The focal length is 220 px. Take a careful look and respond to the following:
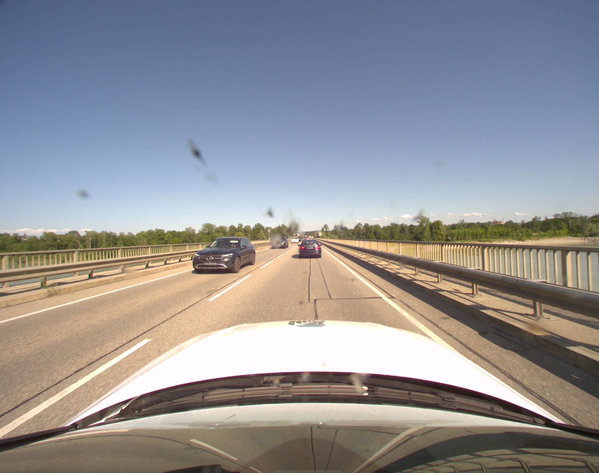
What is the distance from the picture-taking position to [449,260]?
25.2 ft

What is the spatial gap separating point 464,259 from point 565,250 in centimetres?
276

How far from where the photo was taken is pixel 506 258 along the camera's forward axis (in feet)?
18.0

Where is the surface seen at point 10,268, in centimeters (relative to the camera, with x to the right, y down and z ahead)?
(-705, 80, 539)

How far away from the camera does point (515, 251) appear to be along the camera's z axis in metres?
5.08

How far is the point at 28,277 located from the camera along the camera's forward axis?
5.72 metres

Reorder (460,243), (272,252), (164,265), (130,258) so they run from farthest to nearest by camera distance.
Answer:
1. (272,252)
2. (164,265)
3. (130,258)
4. (460,243)

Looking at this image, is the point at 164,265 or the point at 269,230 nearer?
the point at 164,265

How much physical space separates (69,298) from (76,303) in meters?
0.89

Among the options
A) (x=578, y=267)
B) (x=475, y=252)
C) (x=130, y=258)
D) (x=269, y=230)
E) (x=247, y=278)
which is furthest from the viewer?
(x=269, y=230)

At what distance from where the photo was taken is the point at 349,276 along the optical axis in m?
8.70

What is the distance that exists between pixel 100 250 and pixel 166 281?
4.03 meters

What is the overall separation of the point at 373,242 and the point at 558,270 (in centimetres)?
1269

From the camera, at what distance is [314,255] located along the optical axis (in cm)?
1559

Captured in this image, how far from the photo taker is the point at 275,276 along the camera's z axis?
900 centimetres

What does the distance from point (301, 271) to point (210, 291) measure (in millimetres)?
4593

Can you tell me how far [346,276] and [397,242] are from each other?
5.04 m

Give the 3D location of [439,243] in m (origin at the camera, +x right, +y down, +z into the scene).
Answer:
(4.90, 0.28, 8.09)

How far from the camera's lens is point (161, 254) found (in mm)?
10931

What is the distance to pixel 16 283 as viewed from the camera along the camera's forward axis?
6755mm

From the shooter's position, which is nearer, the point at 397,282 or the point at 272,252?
the point at 397,282

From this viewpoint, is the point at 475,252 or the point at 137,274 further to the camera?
the point at 137,274

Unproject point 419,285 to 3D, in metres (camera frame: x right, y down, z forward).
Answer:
(3.22, 1.37, 6.21)
